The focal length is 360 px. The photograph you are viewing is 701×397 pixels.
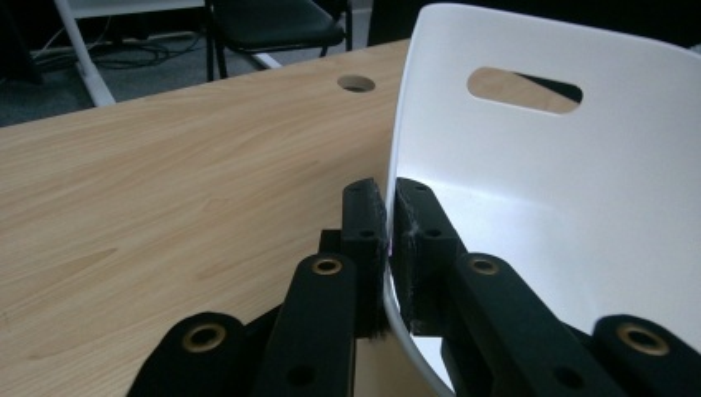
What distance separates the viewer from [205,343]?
5.8 cm

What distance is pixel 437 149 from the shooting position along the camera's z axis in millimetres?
291

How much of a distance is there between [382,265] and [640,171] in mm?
248

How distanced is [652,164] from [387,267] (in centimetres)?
24.2

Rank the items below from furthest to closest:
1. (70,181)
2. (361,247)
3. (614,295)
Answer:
(70,181), (614,295), (361,247)

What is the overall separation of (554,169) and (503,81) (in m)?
0.29

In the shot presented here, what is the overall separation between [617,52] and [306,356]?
280 millimetres

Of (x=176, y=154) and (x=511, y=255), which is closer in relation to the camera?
(x=511, y=255)

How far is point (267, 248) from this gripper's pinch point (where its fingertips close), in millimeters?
166

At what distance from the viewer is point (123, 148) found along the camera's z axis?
32.3cm

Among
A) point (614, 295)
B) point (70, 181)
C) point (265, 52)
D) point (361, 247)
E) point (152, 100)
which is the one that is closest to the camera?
point (361, 247)

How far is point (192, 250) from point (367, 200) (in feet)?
0.64

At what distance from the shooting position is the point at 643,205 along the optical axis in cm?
23.3

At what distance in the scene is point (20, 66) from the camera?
120.4 cm

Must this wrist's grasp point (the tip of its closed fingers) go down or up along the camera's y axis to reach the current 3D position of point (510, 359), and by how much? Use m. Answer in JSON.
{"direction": "down", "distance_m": 0.016}

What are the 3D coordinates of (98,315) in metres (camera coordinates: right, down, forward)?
(-0.149, 0.069, 0.211)

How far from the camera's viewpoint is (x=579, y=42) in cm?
23.4

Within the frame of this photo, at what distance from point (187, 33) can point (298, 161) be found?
1988 millimetres

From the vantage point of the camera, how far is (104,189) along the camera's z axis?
0.28m

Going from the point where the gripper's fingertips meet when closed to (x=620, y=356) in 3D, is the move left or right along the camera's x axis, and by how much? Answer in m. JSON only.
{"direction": "right", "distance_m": 0.029}

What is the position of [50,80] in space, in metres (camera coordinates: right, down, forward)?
(-1.265, -0.501, 1.505)

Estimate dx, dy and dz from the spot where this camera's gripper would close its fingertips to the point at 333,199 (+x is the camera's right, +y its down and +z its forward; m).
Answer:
(-0.024, -0.006, 0.192)

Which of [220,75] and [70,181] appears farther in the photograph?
[220,75]

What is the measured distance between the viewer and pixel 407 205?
3.56 inches

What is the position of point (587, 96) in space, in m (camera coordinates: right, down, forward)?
(0.170, -0.072, 0.252)

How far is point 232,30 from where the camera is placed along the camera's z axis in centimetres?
97.2
